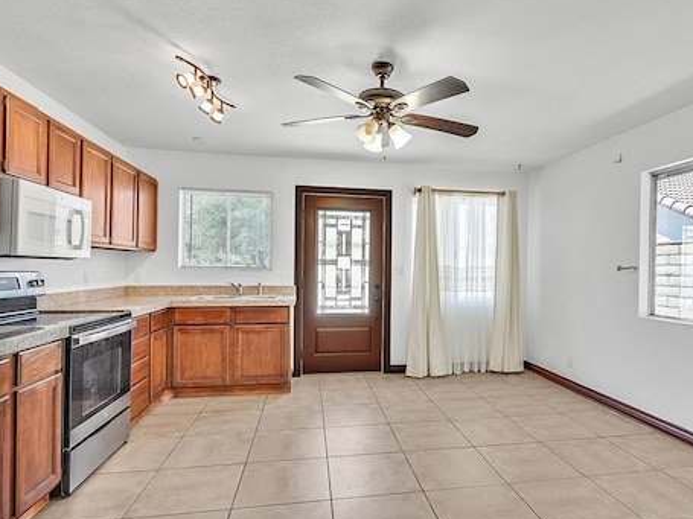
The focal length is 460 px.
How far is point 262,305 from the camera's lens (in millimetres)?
4519

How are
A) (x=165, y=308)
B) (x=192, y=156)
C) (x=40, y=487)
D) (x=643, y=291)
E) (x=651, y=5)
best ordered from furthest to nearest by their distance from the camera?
1. (x=192, y=156)
2. (x=165, y=308)
3. (x=643, y=291)
4. (x=40, y=487)
5. (x=651, y=5)

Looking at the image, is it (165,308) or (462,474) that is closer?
(462,474)

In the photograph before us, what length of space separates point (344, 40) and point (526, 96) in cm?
145

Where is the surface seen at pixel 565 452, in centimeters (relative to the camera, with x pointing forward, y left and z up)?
(294, -150, -132)

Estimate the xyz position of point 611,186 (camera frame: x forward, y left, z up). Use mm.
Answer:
(3993, -2451, 674)

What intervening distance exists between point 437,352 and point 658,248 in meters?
2.49

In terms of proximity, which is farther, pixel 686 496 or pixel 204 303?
pixel 204 303

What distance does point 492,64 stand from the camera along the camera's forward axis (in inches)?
105

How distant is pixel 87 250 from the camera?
11.0 ft

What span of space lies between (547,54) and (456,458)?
2538 millimetres

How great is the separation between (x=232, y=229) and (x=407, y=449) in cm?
317

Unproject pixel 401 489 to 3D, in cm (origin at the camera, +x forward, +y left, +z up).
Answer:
(253, -32, -130)

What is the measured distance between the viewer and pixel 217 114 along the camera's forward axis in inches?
122

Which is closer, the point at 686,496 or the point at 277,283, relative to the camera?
the point at 686,496

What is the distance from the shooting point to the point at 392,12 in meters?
2.16

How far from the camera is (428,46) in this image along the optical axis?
246 centimetres

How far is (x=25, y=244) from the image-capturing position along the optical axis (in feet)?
8.79

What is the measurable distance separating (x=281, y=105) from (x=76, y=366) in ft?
7.19

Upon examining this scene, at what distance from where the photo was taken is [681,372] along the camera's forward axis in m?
3.14

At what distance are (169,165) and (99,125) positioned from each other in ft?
3.01

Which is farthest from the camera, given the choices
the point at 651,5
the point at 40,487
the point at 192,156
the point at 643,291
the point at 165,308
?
the point at 192,156

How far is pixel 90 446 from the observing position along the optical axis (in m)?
2.81
